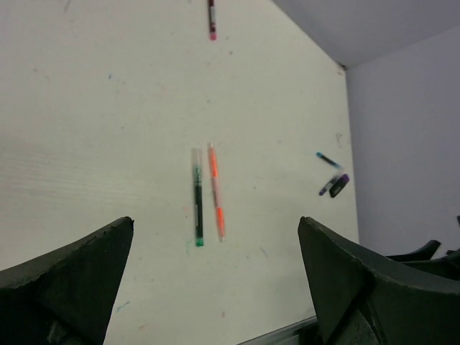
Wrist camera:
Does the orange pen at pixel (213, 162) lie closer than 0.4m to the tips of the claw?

Yes

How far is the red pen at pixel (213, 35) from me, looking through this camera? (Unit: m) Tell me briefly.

About 0.482m from the camera.

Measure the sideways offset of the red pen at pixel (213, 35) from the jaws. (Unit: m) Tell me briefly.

0.026m to the left, roughly.

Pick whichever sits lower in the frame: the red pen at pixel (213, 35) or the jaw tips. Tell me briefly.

The jaw tips are lower in the frame.

